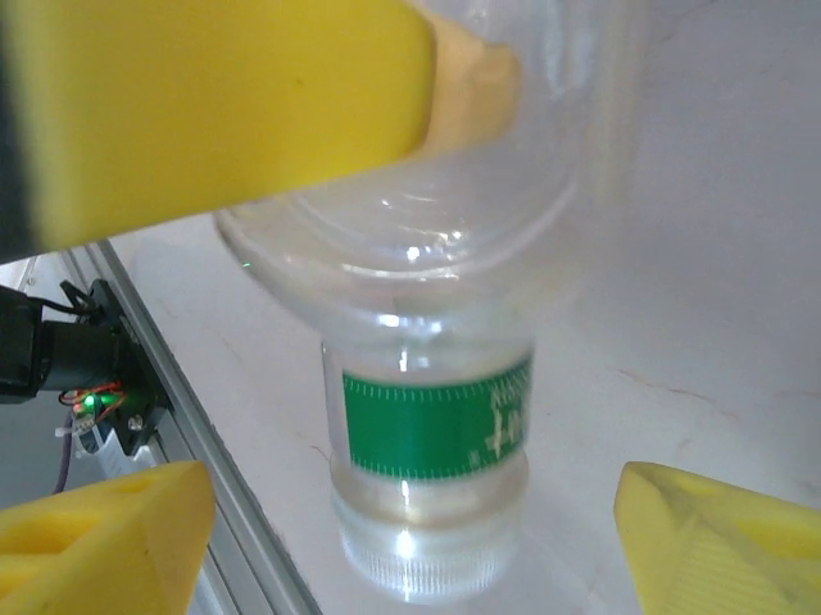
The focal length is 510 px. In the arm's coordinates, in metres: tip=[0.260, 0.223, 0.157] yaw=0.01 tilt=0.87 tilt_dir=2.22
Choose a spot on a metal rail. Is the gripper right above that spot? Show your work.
Metal rail: at (193, 423)
Going straight down, the gripper lands at: (614, 443)
Gap right in the picture ~ -0.321 m
Gap up in the picture ~ -0.002 m
Picture right, in the arm's axes = (cos(yaw), sin(yaw)) = (cos(0.01), sin(0.01)) = (1.000, 0.010)
Picture up, in the arm's axes = (-sin(yaw), cos(yaw)) = (-0.010, 1.000)
Move = gap right * picture right + gap up * picture up = -0.321 * (1.000, 0.010) + (-0.002) * (-0.010, 1.000) = (-0.321, -0.005) m
Target = tip + move = (0.260, 0.223) + (-0.321, -0.005) = (-0.061, 0.218) m
Distance to move = sqrt((-0.321)**2 + (-0.005)**2) = 0.321 m
Lined up (within 0.02 m)? 0.321 >= 0.02, so no
